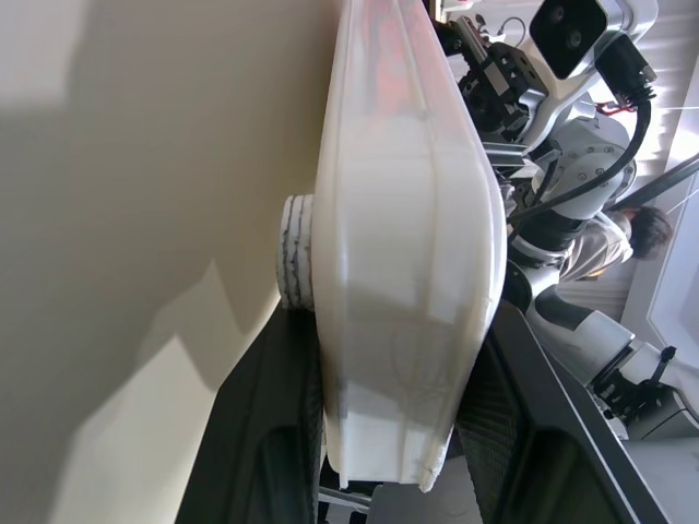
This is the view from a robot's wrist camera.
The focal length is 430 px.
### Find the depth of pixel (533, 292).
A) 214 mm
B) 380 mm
B

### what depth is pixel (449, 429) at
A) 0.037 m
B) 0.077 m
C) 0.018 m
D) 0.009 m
B

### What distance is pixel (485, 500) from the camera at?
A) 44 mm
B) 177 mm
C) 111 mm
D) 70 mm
D

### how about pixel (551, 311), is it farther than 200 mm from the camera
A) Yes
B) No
A

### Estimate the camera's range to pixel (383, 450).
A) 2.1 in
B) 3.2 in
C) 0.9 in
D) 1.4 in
B

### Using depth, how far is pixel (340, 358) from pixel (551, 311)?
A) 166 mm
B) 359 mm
B

